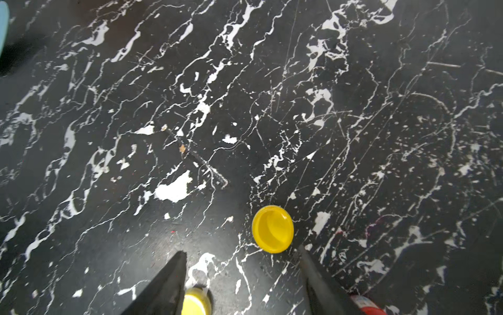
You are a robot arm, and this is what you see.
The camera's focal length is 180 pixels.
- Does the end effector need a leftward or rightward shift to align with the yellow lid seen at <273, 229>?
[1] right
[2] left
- 1
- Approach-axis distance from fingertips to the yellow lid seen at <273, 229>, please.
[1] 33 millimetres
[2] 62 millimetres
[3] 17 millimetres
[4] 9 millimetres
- 1
